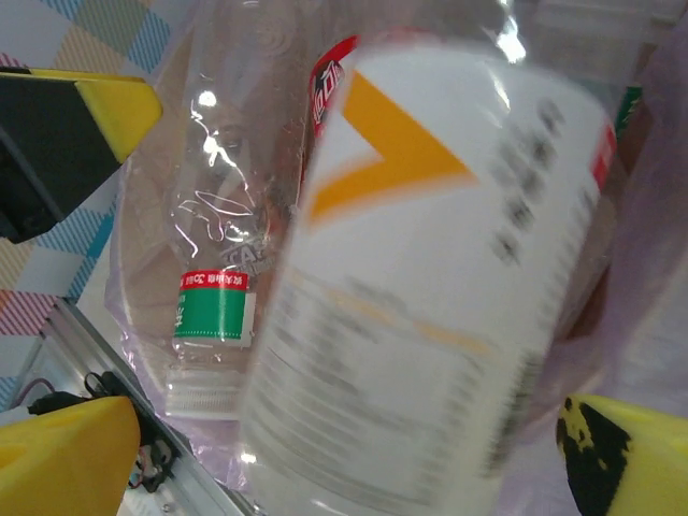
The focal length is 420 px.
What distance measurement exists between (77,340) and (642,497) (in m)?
0.823

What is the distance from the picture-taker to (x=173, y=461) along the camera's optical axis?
56.3 cm

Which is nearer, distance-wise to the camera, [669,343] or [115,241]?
[115,241]

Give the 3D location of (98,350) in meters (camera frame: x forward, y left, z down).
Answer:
(0.684, 0.393, 0.149)

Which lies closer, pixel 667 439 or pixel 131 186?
pixel 667 439

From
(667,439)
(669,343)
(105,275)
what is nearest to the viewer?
(667,439)

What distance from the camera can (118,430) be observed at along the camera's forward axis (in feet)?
0.285

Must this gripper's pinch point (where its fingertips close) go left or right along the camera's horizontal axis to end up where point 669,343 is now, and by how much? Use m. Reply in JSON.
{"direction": "right", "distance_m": 0.268}

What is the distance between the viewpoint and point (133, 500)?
0.585 meters

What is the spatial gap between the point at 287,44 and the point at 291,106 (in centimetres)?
3.2

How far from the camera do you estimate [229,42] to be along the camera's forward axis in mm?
205

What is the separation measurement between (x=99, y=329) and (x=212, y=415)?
25.24 inches

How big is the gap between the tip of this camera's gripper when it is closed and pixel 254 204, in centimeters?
11.5

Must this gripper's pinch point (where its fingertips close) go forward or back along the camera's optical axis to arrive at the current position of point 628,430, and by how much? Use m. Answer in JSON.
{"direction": "back", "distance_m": 0.021}

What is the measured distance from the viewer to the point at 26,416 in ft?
1.561

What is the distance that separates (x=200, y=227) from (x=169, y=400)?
7.3 centimetres

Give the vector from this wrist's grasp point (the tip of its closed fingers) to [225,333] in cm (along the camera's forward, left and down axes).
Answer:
(7.4, 4.7, -0.6)

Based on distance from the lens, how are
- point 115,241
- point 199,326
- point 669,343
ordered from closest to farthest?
point 199,326, point 115,241, point 669,343

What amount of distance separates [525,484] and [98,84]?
427 millimetres

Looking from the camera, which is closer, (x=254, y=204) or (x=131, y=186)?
(x=254, y=204)

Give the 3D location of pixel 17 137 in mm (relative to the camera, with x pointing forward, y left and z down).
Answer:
(160, 123, -47)

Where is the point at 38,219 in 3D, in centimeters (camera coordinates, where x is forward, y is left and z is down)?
(17.9, 12.9, -1.7)

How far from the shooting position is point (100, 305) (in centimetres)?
71.0

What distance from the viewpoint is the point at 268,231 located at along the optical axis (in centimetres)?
18.0

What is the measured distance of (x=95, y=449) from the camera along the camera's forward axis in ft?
0.260

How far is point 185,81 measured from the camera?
214mm
